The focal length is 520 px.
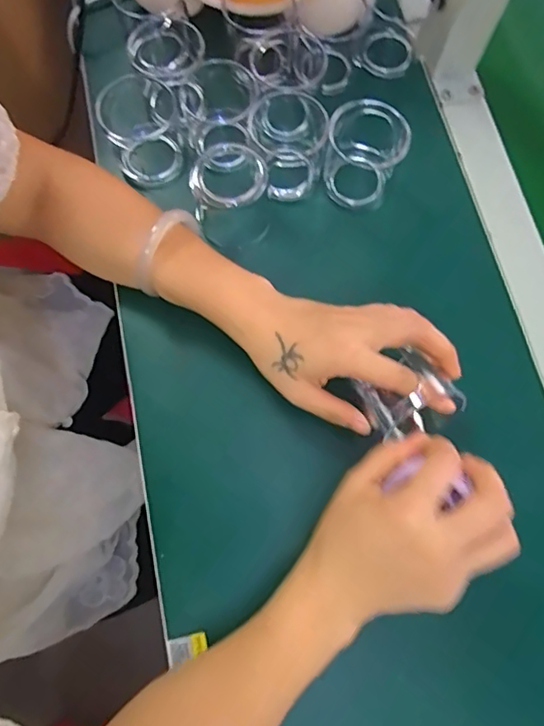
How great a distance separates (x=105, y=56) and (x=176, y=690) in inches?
20.03

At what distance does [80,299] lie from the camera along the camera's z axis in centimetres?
58.7

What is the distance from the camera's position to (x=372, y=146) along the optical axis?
0.423 m

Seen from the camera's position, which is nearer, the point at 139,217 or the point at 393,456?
the point at 393,456

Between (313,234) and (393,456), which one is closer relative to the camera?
(393,456)

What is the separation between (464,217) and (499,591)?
28.3 centimetres

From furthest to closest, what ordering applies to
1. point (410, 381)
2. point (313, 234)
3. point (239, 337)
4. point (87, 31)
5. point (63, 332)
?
point (63, 332)
point (87, 31)
point (313, 234)
point (239, 337)
point (410, 381)

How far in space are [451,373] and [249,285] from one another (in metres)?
0.145

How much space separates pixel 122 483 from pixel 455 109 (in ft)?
1.495

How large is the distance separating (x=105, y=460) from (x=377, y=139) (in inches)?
14.43

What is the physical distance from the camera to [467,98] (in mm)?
462

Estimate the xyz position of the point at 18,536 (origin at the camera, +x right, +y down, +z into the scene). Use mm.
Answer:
(-201, 137, 412)

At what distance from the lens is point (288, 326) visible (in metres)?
0.337

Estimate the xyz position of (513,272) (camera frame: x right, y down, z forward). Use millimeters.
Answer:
(201, -75, 434)

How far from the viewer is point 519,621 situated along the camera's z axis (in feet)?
1.107

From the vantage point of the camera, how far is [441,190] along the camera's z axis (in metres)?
0.433

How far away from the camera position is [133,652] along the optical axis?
83.8 centimetres

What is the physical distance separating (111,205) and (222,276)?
0.094 m

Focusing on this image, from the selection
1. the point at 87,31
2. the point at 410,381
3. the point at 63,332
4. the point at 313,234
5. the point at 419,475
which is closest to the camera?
the point at 419,475

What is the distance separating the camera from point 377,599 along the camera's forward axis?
282mm

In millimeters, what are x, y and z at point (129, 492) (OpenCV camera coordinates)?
(-136, 123, 498)

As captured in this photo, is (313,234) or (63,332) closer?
(313,234)

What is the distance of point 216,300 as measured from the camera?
0.357 metres
